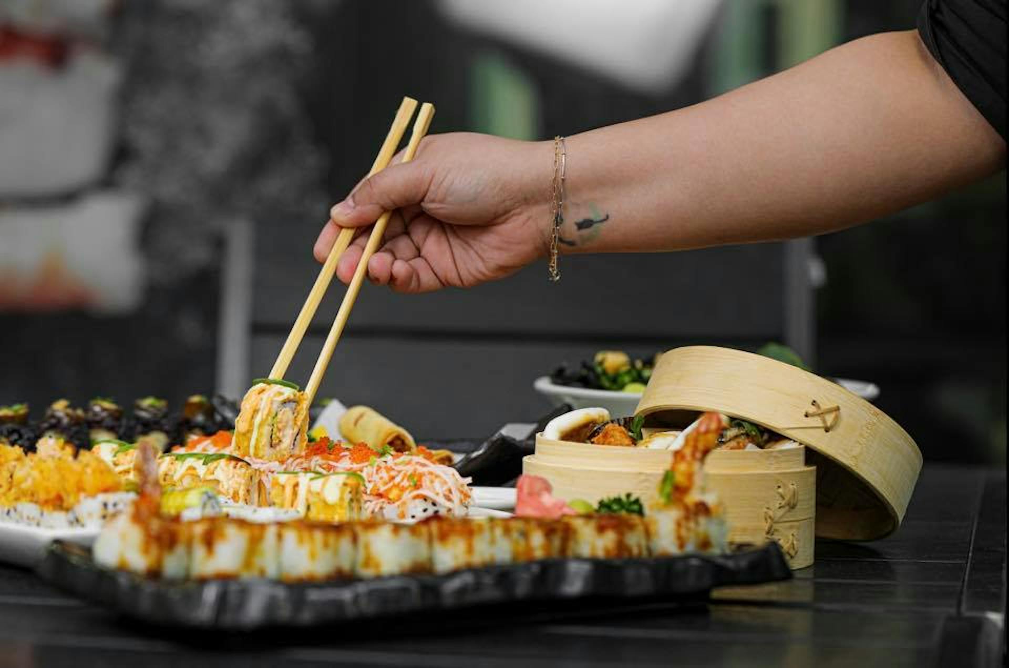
> Next: the sushi platter near (402, 587) or the wooden chopsticks near (362, 263), which is closer to the camera? Format: JSON
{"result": "sushi platter"}
> I'm wondering how far the wooden chopsticks near (362, 263) is from the bamboo steamer basket near (729, 474). Answer in cm. Format: JSON
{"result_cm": 31}
> Where along the depth axis is the gold chain bracelet near (557, 204), counting from the camera in cm? Format: JSON
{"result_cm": 133}
